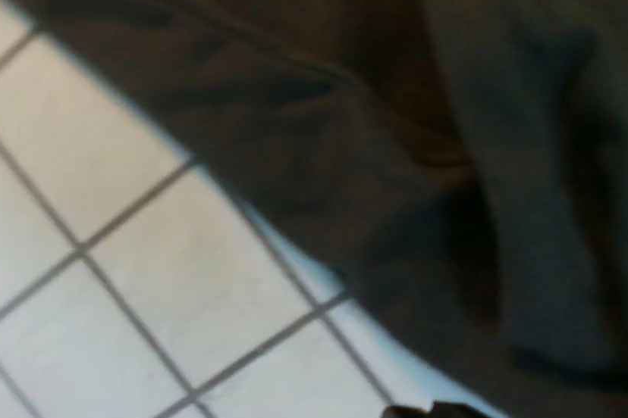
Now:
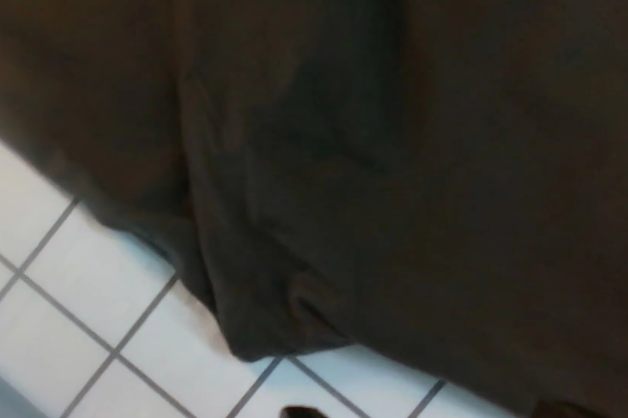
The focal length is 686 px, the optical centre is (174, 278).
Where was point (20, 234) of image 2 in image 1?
out of view
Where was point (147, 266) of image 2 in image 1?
[147, 379]
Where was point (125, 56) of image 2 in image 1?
[189, 69]
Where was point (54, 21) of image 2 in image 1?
out of view
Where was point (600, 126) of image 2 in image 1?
out of view
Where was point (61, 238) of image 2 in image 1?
[37, 306]
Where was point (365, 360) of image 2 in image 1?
out of view
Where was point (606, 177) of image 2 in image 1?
out of view
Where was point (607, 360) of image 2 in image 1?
out of view
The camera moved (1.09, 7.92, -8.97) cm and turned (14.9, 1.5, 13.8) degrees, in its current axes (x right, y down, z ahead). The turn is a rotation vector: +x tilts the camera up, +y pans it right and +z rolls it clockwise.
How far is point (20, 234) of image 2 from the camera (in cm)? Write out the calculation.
In image 1: out of view, so can't triangulate
Estimated depth ≈ 26.6 cm
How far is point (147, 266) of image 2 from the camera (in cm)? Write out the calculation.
In image 1: (147, 379)
Lens distortion: small
Without the rotation = (147, 379) rotated by (-14.9, -1.5, -13.8) degrees = (176, 578)
Disparity in y = 578 - 266 = 312 px
Pixels from centre = 578 - 278 = 300 px
Depth = (focal length · move down - pixels from centre · move ahead) / disparity = (686 · 7.92 - 300 · (-8.97)) / 312 = (5433.12 - (-2691)) / 312 = 8124.12 / 312 = 26.0 cm
